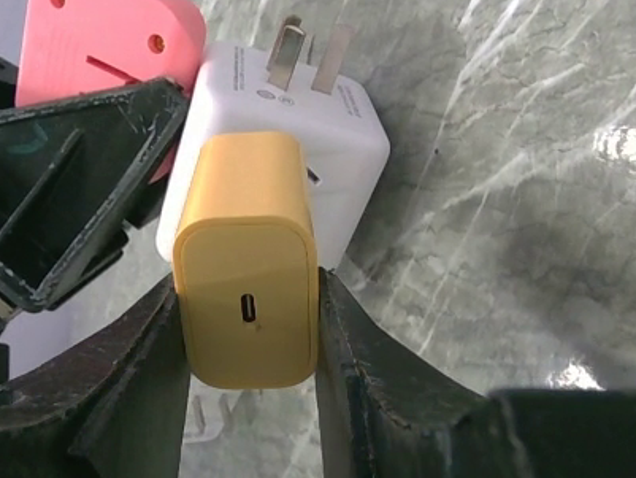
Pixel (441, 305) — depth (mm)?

Roughly 178 millimeters.

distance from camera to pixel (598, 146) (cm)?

Roughly 13.7 centimeters.

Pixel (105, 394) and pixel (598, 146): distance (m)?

Roughly 0.112 meters.

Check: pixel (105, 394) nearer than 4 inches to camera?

Yes.

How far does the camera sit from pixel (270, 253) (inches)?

Roughly 4.6 inches.

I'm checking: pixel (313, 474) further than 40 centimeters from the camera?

No.

